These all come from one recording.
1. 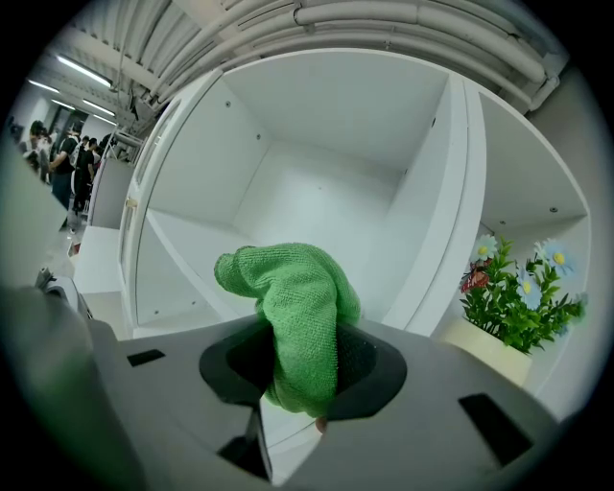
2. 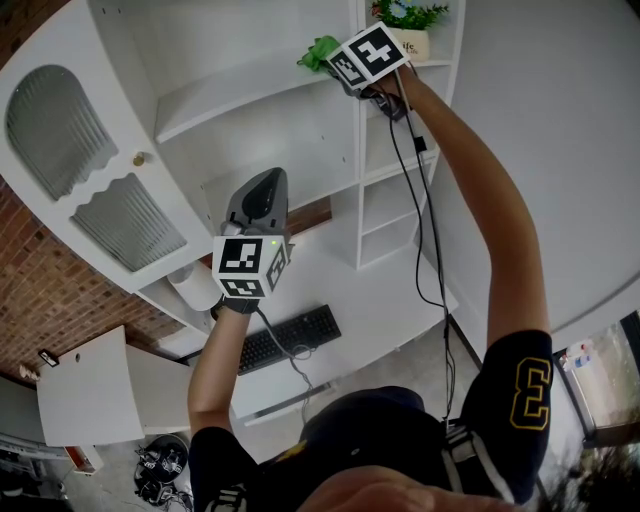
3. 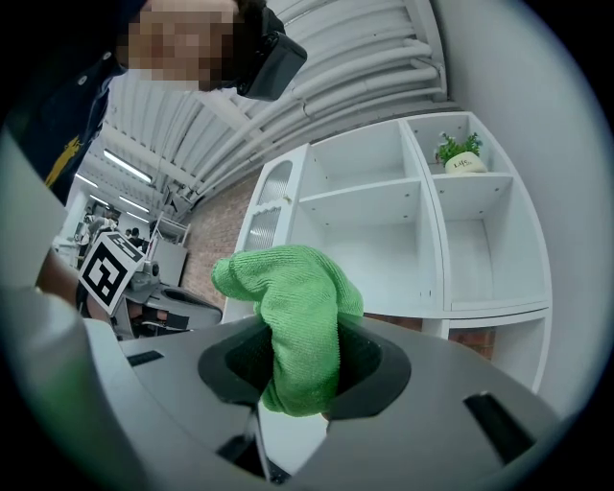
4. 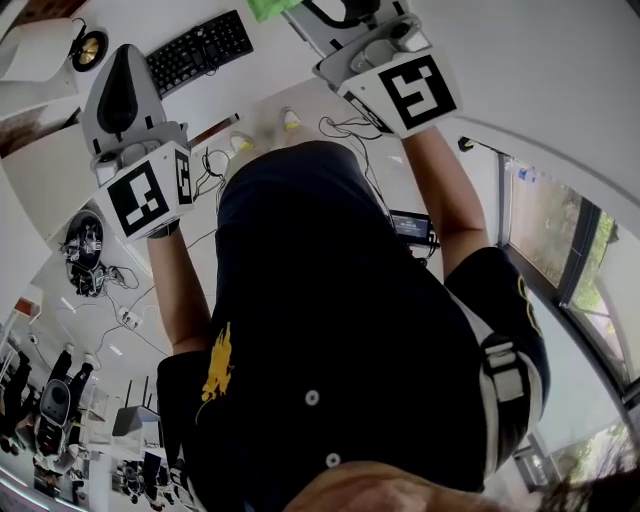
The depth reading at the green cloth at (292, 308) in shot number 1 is 78 mm.
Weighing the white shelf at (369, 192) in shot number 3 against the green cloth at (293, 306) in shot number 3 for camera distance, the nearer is the green cloth.
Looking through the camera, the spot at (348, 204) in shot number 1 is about 319 mm away.
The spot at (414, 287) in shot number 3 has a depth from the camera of 411 mm.
